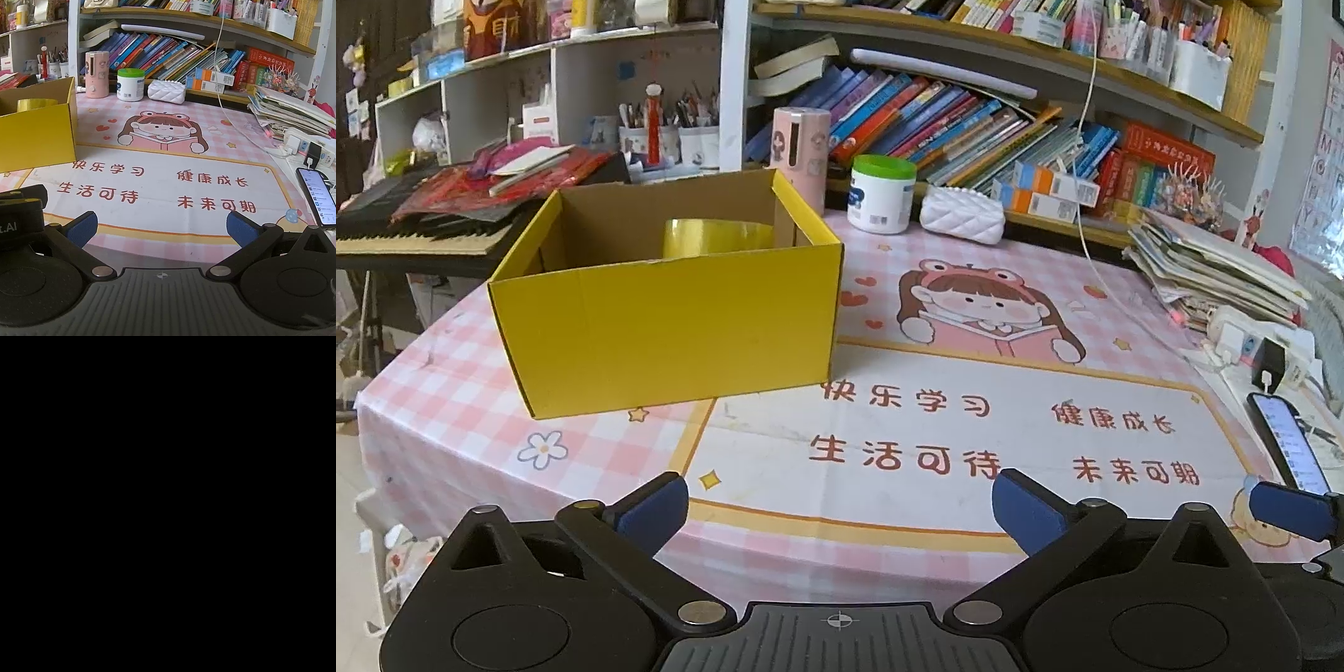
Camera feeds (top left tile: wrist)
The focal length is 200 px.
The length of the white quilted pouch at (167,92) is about 12.7 centimetres.
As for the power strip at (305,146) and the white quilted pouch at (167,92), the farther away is the white quilted pouch.
